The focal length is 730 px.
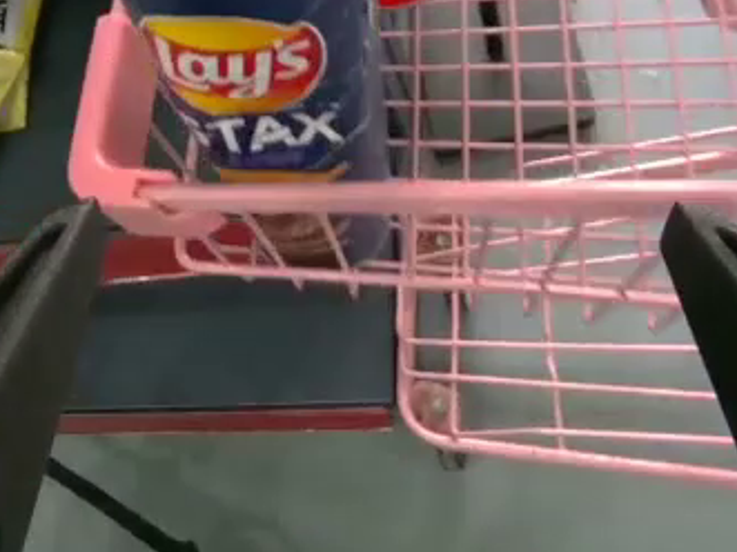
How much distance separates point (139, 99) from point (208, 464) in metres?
0.787

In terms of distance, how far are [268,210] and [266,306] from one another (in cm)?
67.4

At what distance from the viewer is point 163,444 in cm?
99.3

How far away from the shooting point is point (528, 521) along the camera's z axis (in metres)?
0.869

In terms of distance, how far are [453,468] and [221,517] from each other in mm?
310

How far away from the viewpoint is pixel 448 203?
0.689 ft

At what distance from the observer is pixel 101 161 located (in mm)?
238

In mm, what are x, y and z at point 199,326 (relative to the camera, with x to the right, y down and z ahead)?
(-212, 63, 905)

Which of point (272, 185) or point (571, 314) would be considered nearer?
point (272, 185)

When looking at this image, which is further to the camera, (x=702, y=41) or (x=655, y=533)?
(x=702, y=41)

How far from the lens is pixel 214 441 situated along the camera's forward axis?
0.977 metres

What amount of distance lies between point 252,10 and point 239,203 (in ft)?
0.263

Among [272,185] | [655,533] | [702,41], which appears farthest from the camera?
[702,41]

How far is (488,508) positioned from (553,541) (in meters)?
0.079

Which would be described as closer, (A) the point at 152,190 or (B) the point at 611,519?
(A) the point at 152,190

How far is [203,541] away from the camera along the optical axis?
0.945 m

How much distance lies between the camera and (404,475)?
0.911m

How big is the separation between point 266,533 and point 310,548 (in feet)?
0.202

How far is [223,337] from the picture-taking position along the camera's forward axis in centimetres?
89.3

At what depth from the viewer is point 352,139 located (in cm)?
23.7

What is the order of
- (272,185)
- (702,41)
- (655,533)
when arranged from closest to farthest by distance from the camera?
1. (272,185)
2. (655,533)
3. (702,41)

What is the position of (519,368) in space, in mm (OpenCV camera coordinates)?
(182, 112, 904)

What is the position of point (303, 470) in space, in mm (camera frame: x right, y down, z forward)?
(-84, 249, 938)
